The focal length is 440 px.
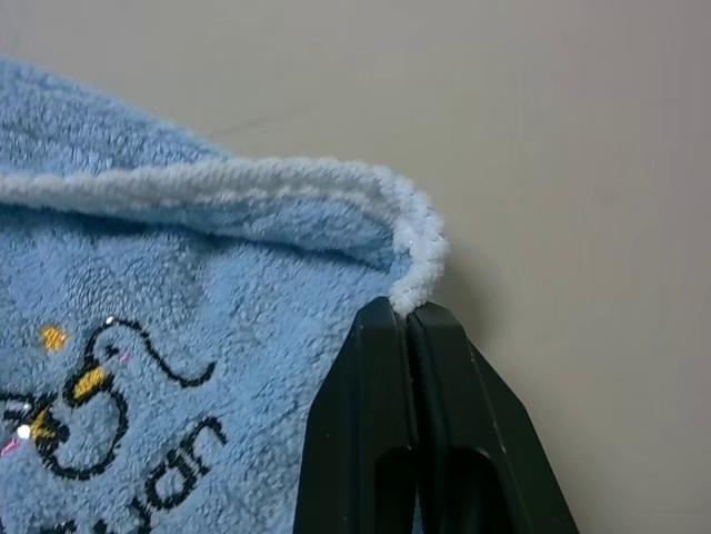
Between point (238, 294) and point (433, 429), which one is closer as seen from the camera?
point (433, 429)

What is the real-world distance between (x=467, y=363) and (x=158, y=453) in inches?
2.76

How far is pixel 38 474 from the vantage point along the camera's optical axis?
0.094 m

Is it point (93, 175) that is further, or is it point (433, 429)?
point (93, 175)

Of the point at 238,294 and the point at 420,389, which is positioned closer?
the point at 420,389

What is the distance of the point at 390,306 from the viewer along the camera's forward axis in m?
0.085

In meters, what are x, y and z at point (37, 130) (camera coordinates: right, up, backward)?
(-0.081, 0.035, -0.112)

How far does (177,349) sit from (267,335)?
0.022 m

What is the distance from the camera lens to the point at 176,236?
10.8 cm

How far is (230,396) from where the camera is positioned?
3.84 inches

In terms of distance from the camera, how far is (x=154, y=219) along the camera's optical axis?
0.347 ft

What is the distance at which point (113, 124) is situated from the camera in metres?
0.111

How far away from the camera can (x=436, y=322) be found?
3.10 inches

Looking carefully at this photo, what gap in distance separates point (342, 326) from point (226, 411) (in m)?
0.032

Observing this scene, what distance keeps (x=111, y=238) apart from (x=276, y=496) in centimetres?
7.3

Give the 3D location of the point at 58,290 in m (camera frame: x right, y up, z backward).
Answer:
(-0.071, -0.006, -0.105)

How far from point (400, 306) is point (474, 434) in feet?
0.098

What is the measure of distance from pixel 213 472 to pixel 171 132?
0.273 ft

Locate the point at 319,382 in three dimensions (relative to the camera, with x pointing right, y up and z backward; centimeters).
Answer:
(-0.6, -2.4, -9.2)

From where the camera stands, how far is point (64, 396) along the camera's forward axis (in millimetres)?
99

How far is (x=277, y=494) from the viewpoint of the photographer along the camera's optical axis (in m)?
0.088
